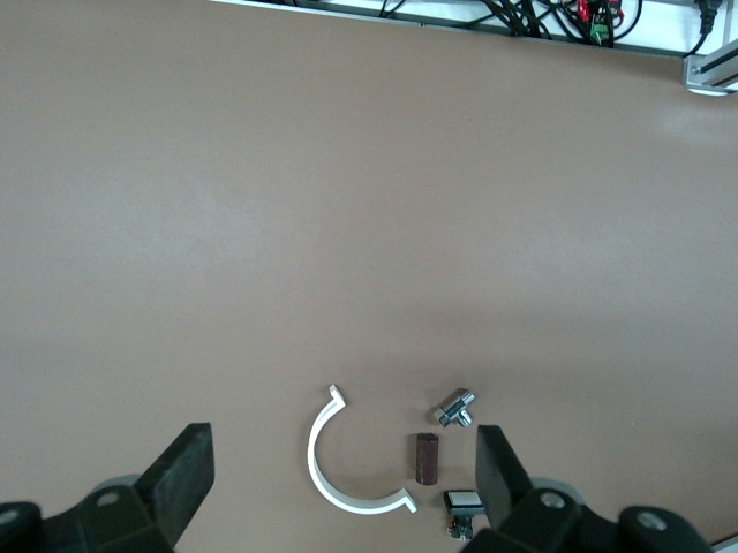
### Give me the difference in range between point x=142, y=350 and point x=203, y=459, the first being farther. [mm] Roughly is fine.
430 mm

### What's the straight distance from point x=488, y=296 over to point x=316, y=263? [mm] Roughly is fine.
237 mm

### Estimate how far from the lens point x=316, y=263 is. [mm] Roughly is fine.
589 mm

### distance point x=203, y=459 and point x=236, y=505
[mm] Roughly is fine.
524 mm

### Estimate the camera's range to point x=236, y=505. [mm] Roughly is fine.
592 mm

